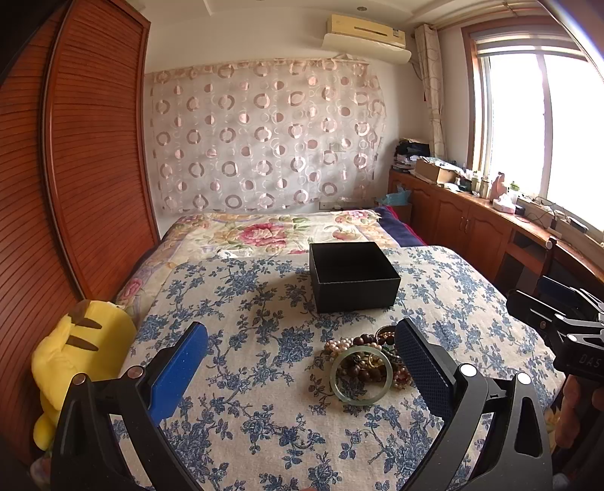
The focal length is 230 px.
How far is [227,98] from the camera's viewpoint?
165.1 centimetres

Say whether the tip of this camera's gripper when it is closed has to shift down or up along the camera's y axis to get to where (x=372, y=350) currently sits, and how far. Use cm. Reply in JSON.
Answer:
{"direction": "down", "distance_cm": 7.3}

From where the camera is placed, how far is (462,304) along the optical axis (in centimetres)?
34.7

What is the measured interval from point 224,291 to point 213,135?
6.392 ft

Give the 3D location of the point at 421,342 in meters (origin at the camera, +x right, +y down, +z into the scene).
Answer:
(0.052, 0.037, 0.085)

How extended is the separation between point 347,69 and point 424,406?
2.46 metres

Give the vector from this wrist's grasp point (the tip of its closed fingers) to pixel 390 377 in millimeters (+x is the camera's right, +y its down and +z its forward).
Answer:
(99, 99, 91)

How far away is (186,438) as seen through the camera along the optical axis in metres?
0.17

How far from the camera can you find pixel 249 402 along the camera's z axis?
0.22m

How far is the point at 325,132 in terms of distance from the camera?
195.1 centimetres

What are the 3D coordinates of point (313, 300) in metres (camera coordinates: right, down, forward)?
(0.020, 0.070, 0.378)

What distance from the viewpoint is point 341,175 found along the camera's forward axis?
2166 millimetres

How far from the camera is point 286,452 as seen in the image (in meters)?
0.17

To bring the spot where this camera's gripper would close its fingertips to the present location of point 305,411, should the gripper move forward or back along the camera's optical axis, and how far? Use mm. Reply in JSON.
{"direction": "forward", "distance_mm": 78}

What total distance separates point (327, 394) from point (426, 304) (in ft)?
0.78

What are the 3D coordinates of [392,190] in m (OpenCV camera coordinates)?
(0.946, -0.693, 2.218)

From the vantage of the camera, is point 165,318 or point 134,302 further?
point 134,302

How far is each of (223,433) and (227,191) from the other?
2.15m

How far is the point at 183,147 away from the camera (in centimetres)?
178.6

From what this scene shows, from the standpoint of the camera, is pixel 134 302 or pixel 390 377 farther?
pixel 134 302

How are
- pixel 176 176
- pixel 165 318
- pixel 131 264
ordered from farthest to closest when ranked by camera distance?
1. pixel 176 176
2. pixel 131 264
3. pixel 165 318

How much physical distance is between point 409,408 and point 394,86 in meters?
2.63

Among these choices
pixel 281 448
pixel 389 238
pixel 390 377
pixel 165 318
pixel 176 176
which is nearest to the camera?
pixel 281 448

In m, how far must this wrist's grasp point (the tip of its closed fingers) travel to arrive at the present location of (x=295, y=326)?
0.20

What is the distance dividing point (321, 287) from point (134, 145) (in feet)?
4.12

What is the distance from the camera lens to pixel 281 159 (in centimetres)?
203.0
